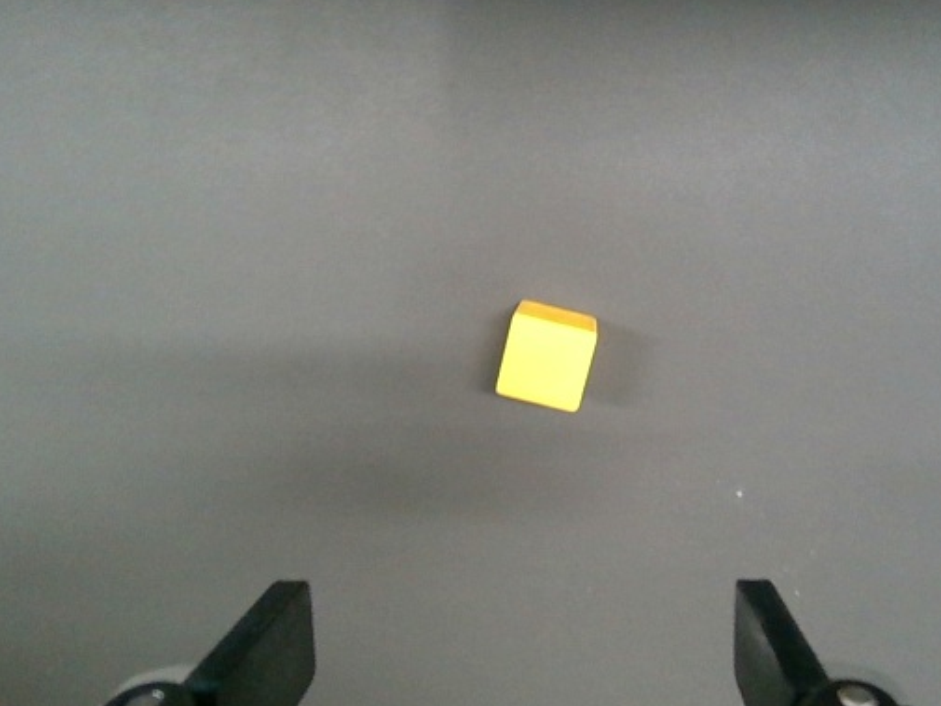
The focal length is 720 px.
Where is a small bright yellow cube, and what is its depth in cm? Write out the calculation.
Location: (554, 339)
Edge pixels: (505, 345), (590, 366)
Size in the image = √((590 - 505)² + (366 - 345)²) = 88 px
True size ≈ 5.0 cm
Distance from the camera = focal length × true size / size in the image = 720 × 5.0 / 88 = 40.9 cm
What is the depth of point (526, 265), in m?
0.451
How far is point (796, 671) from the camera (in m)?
0.114
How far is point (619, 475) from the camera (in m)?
0.479
